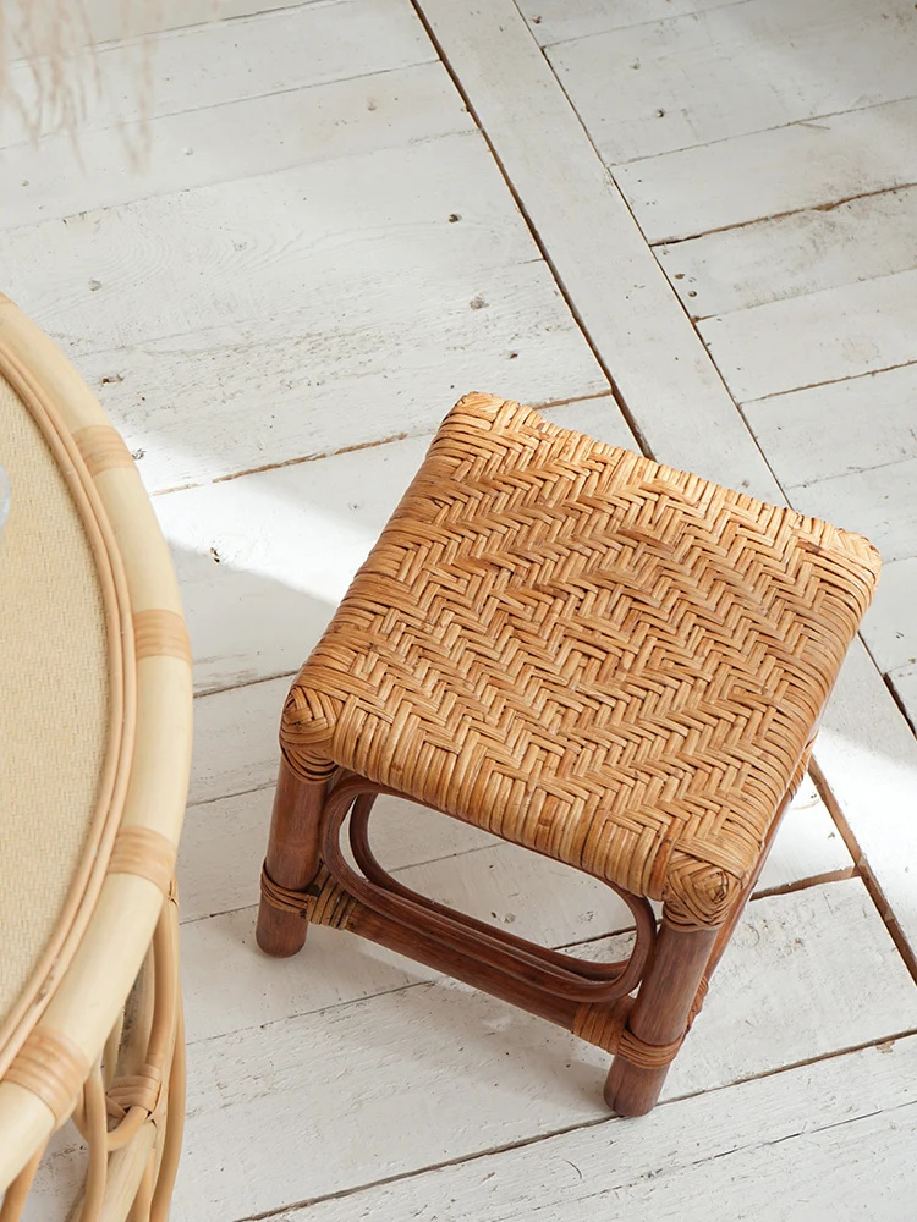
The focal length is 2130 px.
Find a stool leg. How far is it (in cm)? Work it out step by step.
Position in the image: (290, 859)
Edge pixels: (278, 957), (300, 779)
Apparent size = sqrt((300 - 278)^2 + (957 - 779)^2) = 179 px
Real size: about 13.0 cm
Depth = focal length * real size / apparent size = 2130 * 13.0 / 179 = 154.7 cm
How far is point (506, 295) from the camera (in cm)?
211.1
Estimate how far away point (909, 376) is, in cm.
207.1
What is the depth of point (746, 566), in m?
1.491
